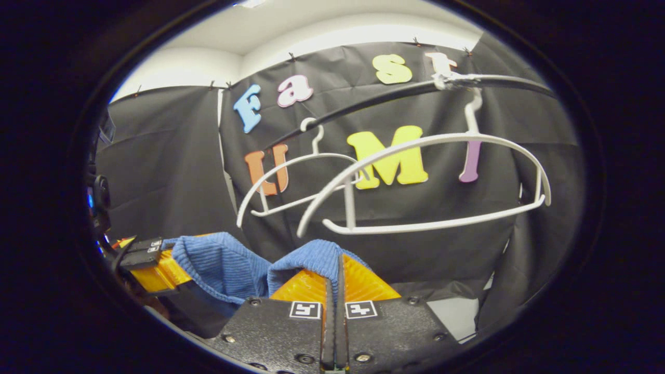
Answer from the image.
1. Please tell me the depth of the spot at (206,131) as seen from the camera.
A) 108cm
B) 75cm
B
2. Please tell me the depth of the spot at (277,272) as seen from the camera.
A) 7cm
B) 3cm
C) 2cm
D) 14cm
D
3. Please tell me the depth of the spot at (403,106) as seen from the camera.
A) 57cm
B) 28cm
A
4. Please tell me the depth of the spot at (354,262) as seen from the camera.
A) 25cm
B) 13cm
C) 48cm
D) 7cm
B
5. Please tell me the depth of the spot at (301,317) as seen from the camera.
A) 3cm
B) 6cm
B
6. Please tell me the depth of the spot at (422,98) as seen from the camera.
A) 448cm
B) 51cm
C) 105cm
D) 217cm
B
7. What's the camera's distance to the spot at (354,150)?
A) 76cm
B) 167cm
C) 16cm
D) 35cm
A
